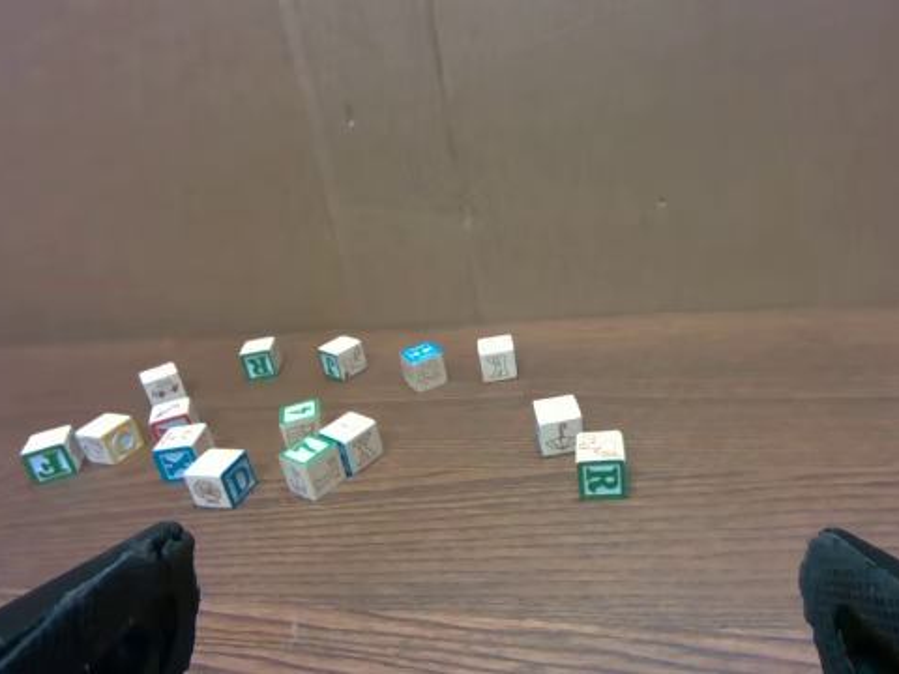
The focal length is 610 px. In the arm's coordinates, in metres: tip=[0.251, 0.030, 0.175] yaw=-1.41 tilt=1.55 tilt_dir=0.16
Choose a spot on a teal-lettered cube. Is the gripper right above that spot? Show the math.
Teal-lettered cube: at (600, 446)
Spot straight below the gripper: below the picture
Gap right in the picture ≈ 0.034 m
Gap up in the picture ≈ 0.241 m
Picture right, in the arm's axes = (cos(yaw), sin(yaw)) = (cos(-1.41), sin(-1.41)) = (0.160, -0.987)
Picture up, in the arm's axes = (-sin(yaw), cos(yaw)) = (0.987, 0.160)
Move = gap right × picture right + gap up × picture up = 0.034 × (0.160, -0.987) + 0.241 × (0.987, 0.160) = (0.243, 0.005) m
Goal = tip + move = (0.251, 0.030) + (0.243, 0.005) = (0.494, 0.035) m
Length of the move = √(0.243² + 0.005²) = 0.243 m
Lined up (within 0.02 m)? 0.243 ≥ 0.02, so no
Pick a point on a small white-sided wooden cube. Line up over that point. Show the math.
Small white-sided wooden cube: at (559, 412)
Spot straight below the gripper: below the picture
Gap right in the picture ≈ 0.011 m
Gap up in the picture ≈ 0.284 m
Picture right, in the arm's axes = (cos(yaw), sin(yaw)) = (cos(-1.41), sin(-1.41)) = (0.160, -0.987)
Picture up, in the arm's axes = (-sin(yaw), cos(yaw)) = (0.987, 0.160)
Move = gap right × picture right + gap up × picture up = 0.011 × (0.160, -0.987) + 0.284 × (0.987, 0.160) = (0.282, 0.035) m
Goal = tip + move = (0.251, 0.030) + (0.282, 0.035) = (0.533, 0.065) m
Length of the move = √(0.282² + 0.035²) = 0.284 m
Lined up before the move (within 0.02 m)? 0.284 ≥ 0.02, so no
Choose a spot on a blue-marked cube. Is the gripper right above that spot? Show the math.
Blue-marked cube: at (188, 440)
Spot straight below the gripper: below the picture
Gap right in the picture ≈ -0.268 m
Gap up in the picture ≈ 0.303 m
Picture right, in the arm's axes = (cos(yaw), sin(yaw)) = (cos(-1.41), sin(-1.41)) = (0.160, -0.987)
Picture up, in the arm's axes = (-sin(yaw), cos(yaw)) = (0.987, 0.160)
Move = gap right × picture right + gap up × picture up = -0.268 × (0.160, -0.987) + 0.303 × (0.987, 0.160) = (0.256, 0.313) m
Goal = tip + move = (0.251, 0.030) + (0.256, 0.313) = (0.507, 0.343) m
Length of the move = √(0.256² + 0.313²) = 0.404 m
Lined up (within 0.02 m)? 0.404 ≥ 0.02, so no
